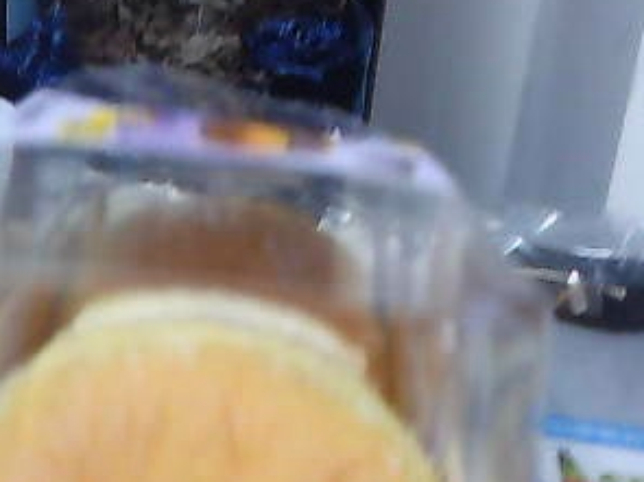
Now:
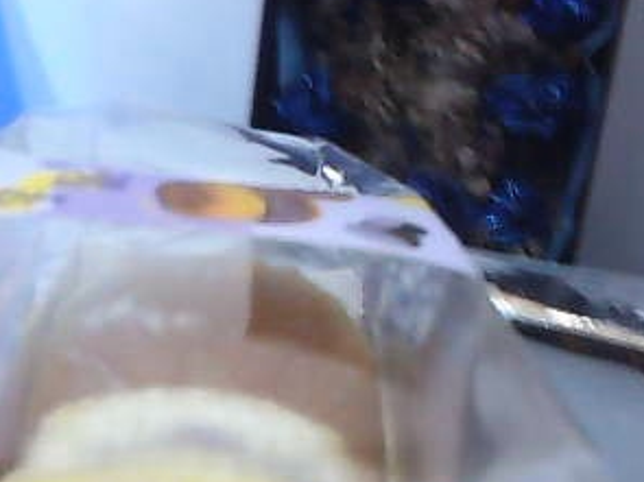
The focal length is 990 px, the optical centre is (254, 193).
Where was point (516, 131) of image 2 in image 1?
[284, 78]
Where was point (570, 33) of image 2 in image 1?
out of view
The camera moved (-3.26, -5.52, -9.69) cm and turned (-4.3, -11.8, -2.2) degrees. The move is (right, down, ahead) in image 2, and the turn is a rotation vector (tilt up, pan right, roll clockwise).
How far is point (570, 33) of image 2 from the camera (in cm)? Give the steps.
Same point in image 1: out of view, so can't triangulate
Estimated depth ≈ 59.2 cm
